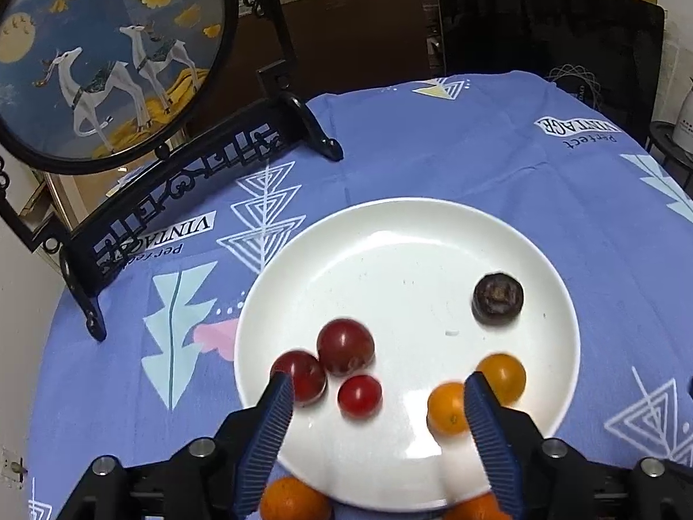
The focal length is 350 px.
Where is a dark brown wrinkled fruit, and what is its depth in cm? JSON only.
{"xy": [498, 293], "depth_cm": 25.8}
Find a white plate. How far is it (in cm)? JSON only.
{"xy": [393, 264], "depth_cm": 31.0}
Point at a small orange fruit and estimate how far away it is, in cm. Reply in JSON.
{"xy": [294, 511], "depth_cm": 17.6}
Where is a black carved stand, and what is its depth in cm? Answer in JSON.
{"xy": [259, 132], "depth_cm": 41.7}
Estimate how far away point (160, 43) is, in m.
0.252
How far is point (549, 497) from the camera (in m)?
0.060
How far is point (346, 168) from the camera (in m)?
0.422
